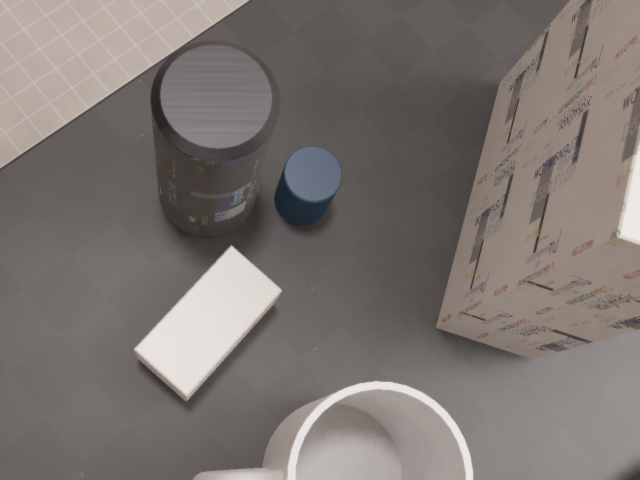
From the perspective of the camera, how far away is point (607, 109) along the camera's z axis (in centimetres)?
32.9

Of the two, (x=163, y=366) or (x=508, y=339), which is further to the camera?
(x=508, y=339)

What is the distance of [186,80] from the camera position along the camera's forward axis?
0.353 meters

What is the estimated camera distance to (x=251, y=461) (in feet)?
1.482

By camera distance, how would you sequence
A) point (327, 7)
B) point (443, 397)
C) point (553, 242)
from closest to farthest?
1. point (553, 242)
2. point (443, 397)
3. point (327, 7)

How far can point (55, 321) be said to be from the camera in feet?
1.488

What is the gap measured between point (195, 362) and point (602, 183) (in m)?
0.209

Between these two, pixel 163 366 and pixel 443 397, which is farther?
pixel 443 397

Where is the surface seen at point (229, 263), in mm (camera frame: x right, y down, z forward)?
(-45, 12, 433)

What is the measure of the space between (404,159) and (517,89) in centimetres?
7.4

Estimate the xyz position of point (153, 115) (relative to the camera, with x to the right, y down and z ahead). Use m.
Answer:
(-0.067, -0.050, 0.352)

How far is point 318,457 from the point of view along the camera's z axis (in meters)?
0.453

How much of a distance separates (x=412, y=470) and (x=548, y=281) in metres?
0.140

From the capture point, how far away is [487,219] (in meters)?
0.450

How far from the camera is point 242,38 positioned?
0.508 meters

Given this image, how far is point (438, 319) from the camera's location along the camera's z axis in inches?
19.04

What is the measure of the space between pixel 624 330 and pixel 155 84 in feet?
0.741

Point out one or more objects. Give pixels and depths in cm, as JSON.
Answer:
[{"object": "can", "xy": [212, 134], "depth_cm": 35.0}]
